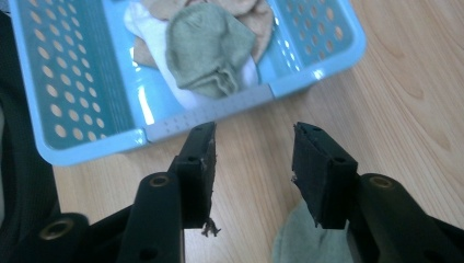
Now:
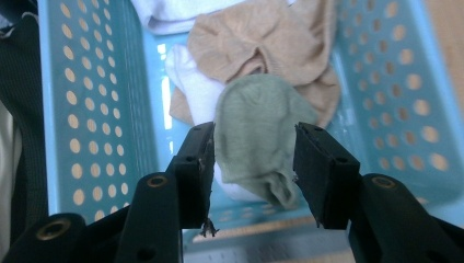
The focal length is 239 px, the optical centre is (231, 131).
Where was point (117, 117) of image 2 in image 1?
[87, 66]
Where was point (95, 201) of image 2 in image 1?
[73, 120]
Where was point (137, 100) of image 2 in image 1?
[104, 55]
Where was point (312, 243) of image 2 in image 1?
[245, 98]
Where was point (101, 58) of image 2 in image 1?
[64, 15]
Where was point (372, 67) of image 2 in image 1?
out of view
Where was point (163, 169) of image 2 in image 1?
[135, 108]
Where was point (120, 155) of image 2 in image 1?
[94, 96]
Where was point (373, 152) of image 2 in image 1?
[308, 60]
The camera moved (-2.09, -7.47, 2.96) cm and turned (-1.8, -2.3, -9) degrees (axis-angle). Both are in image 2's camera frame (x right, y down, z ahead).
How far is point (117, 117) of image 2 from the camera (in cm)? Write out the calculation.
In image 1: (87, 66)
Lens distortion: small
With the camera's turn undone = (87, 66) rotated by (1.8, 2.3, 9) degrees = (111, 39)
Parallax in y = 39 - 117 = -78 px
Pixels from centre = 39 - 131 = -92 px
Depth = (focal length * move down - pixels from centre * move ahead) / parallax = (239 * (-7.47) - (-92) * 2.96) / (-78) = (-1785.33 - (-272.32)) / (-78) = -1513.01 / (-78) = 19.4 cm
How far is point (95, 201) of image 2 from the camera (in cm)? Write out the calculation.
In image 1: (73, 120)
Lens distortion: small
With the camera's turn undone = (73, 120) rotated by (1.8, 2.3, 9) degrees = (90, 90)
Parallax in y = 90 - 201 = -111 px
Pixels from centre = 90 - 131 = -41 px
Depth = (focal length * move down - pixels from centre * move ahead) / parallax = (239 * (-7.47) - (-41) * 2.96) / (-111) = (-1785.33 - (-121.36)) / (-111) = -1663.97 / (-111) = 15.0 cm
